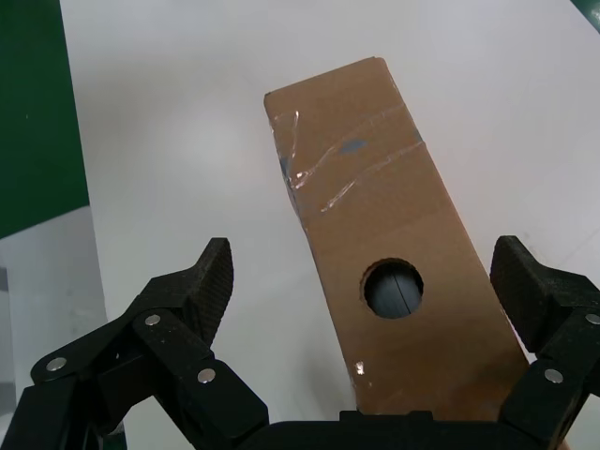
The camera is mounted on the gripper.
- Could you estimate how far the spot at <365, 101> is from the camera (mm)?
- Approx. 161 mm
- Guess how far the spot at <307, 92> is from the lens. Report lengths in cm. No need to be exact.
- Approx. 17 cm
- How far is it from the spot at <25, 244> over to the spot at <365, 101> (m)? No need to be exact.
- Approx. 1.00 m
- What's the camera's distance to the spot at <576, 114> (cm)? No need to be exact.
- Approx. 40 cm
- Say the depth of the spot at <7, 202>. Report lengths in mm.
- Approx. 1354 mm
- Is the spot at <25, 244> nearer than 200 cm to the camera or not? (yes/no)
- Yes
